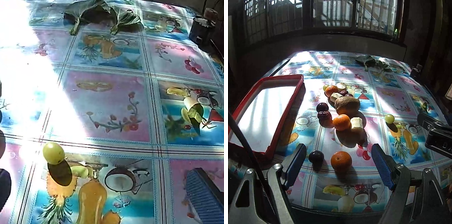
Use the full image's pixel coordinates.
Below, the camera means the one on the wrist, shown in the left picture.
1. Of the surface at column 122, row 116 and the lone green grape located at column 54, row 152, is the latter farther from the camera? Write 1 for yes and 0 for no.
0
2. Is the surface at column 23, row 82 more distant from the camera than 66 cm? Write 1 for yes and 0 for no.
0
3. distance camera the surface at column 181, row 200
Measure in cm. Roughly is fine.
roughly 21 cm
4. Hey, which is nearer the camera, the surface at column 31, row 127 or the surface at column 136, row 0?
the surface at column 31, row 127
